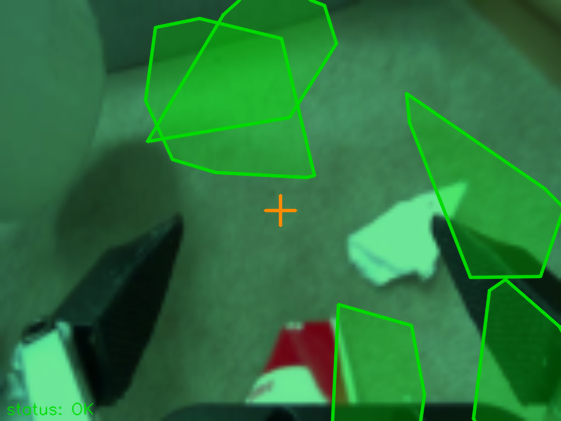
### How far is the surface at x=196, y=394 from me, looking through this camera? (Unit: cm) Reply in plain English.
Close to 26.2 centimeters.

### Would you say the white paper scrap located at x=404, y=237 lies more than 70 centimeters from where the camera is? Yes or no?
no

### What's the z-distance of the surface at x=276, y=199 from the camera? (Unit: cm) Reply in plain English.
Roughly 35.7 centimeters from the viewpoint.

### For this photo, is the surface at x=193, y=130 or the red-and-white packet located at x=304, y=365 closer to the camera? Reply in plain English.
The red-and-white packet located at x=304, y=365 is nearer.

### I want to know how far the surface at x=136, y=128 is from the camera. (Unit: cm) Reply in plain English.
Somewhere near 44.6 centimeters.

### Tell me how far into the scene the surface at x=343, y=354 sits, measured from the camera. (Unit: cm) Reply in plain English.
25.3 centimeters.

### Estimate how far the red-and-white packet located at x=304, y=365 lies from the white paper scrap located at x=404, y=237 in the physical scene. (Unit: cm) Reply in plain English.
Around 13.5 centimeters, point to point.

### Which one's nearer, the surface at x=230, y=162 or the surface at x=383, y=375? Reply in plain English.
The surface at x=383, y=375 is closer to the camera.

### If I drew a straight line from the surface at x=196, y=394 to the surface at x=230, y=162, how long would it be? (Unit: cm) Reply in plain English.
22.2 centimeters

